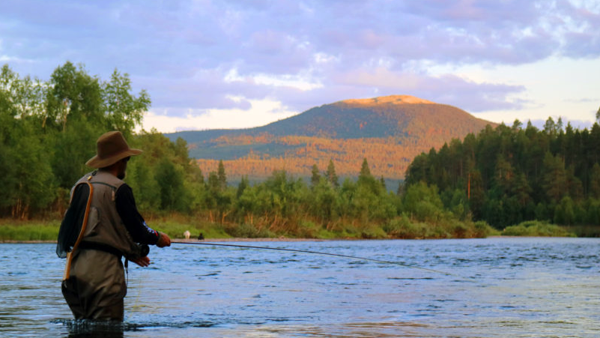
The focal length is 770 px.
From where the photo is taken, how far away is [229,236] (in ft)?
227

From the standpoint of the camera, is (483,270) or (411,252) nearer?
(483,270)

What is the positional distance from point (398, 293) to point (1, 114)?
6123 cm

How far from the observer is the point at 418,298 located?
14.6 m

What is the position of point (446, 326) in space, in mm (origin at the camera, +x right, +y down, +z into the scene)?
(1892, 2029, 10069)

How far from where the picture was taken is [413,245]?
62.8 metres

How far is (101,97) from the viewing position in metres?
76.3

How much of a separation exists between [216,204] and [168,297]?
195 ft

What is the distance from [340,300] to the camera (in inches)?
554

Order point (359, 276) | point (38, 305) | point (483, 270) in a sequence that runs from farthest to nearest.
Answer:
1. point (483, 270)
2. point (359, 276)
3. point (38, 305)

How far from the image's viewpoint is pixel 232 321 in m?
10.6

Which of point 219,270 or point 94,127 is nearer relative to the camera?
point 219,270

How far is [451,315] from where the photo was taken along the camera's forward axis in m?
11.6

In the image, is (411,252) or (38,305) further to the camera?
(411,252)

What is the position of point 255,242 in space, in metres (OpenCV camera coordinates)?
(-3.63, 5.93, 62.53)

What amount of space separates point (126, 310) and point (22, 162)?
51.5m

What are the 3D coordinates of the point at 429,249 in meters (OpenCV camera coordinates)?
(8.45, 5.28, 50.91)

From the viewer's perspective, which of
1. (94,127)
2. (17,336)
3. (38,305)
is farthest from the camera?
(94,127)

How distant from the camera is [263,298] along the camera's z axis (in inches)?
570

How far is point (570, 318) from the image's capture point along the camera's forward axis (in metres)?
11.2

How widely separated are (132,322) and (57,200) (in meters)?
58.5

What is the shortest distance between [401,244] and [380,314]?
54.3 m

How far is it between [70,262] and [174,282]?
11.6 metres
